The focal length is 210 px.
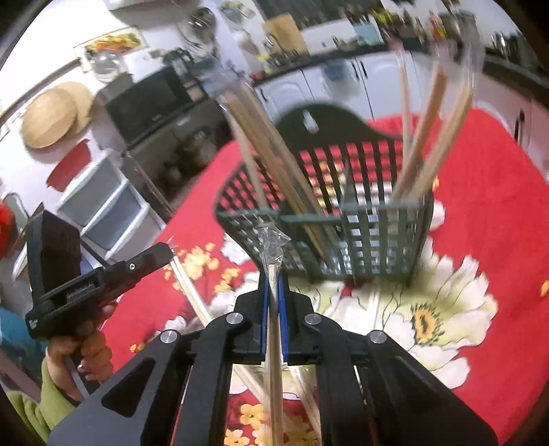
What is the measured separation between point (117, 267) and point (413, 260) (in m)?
0.25

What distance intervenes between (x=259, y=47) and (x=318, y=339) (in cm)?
232.2

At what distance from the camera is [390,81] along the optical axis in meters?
1.02

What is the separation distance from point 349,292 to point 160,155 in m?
1.43

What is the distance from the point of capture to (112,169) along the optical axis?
719mm

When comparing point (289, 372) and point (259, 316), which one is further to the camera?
point (289, 372)

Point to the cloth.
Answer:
(515, 213)

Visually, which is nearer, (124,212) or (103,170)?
(103,170)

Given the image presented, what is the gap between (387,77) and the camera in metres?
1.01

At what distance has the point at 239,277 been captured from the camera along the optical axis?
0.908 feet

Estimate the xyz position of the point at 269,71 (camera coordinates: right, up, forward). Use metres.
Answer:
(-0.039, 1.515, 1.673)

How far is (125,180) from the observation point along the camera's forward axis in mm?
783

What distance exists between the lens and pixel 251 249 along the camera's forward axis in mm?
225

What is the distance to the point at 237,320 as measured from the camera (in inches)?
3.02

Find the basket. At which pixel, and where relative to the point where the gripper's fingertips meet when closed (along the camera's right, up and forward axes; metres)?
(384, 237), offset (0.082, 0.027, 0.013)

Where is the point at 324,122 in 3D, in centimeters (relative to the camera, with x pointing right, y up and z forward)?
(4.4, 8.7, 16.2)

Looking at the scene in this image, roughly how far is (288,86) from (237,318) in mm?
1698

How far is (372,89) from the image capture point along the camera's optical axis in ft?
3.72

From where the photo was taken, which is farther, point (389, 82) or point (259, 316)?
point (389, 82)
